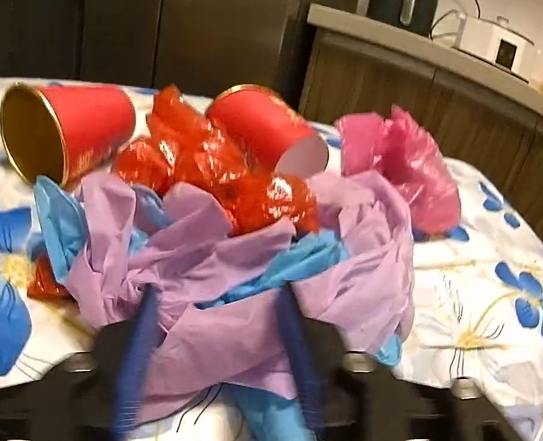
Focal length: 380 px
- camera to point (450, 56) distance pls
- approximately 737mm
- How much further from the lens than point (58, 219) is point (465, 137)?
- approximately 680mm
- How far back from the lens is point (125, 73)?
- approximately 983mm
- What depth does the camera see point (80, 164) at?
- approximately 206mm
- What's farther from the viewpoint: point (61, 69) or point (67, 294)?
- point (61, 69)
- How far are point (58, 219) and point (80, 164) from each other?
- approximately 84mm
